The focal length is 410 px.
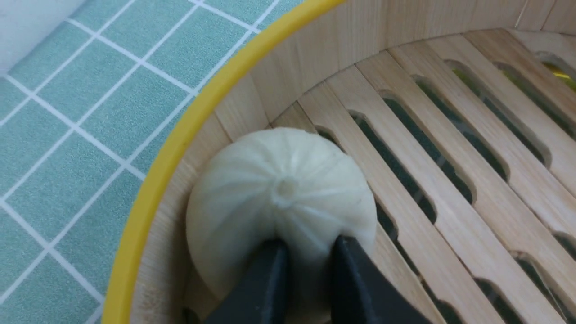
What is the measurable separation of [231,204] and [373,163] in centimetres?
6.3

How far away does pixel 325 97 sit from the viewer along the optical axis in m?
0.167

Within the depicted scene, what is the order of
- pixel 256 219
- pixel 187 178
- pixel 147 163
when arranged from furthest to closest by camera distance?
pixel 147 163 → pixel 187 178 → pixel 256 219

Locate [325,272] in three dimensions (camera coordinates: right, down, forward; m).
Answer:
(0.010, 0.028, 0.109)

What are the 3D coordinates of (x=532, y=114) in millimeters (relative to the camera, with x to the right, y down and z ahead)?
(89, -19, 149)

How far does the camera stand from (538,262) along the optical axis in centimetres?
12.8

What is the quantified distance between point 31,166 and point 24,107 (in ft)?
0.135

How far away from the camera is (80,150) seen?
0.210 m

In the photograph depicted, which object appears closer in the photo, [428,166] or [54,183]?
[428,166]

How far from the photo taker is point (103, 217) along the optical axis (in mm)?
190

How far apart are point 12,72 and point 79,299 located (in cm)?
15.1

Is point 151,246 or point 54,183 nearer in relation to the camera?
point 151,246

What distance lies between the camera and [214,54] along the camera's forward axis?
0.748ft

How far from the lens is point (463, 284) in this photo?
129mm

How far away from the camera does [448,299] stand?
0.128 meters

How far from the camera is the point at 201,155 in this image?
0.439 feet

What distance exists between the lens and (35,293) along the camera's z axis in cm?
17.9

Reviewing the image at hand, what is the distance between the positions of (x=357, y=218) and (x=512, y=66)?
99 mm

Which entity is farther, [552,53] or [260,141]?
[552,53]

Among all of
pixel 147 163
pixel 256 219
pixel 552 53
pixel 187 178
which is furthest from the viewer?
pixel 147 163

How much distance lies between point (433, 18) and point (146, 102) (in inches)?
5.81

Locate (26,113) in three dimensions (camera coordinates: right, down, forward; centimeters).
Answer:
(-14.6, -3.0, 22.7)

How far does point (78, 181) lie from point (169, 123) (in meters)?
0.052
